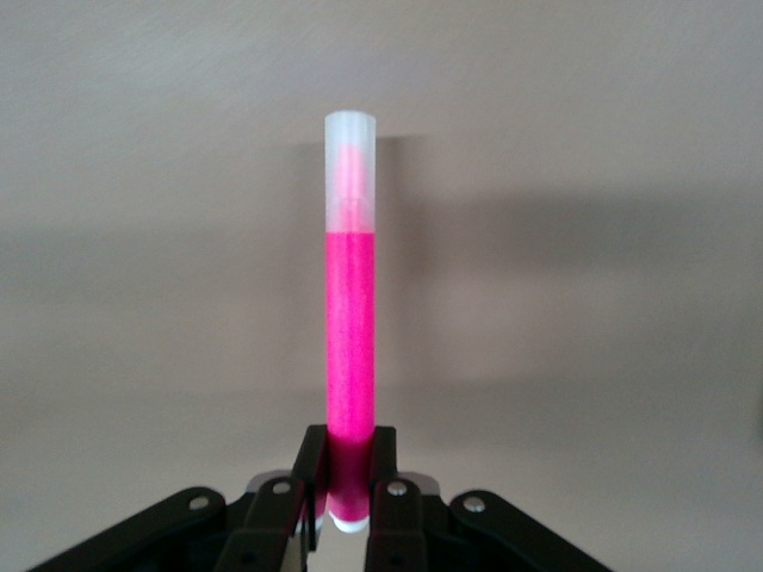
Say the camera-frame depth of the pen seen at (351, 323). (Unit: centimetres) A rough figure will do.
14 cm.

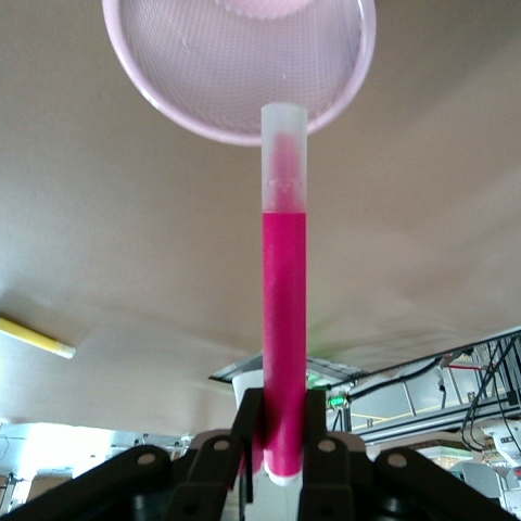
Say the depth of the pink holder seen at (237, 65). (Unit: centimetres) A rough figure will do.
19 cm.

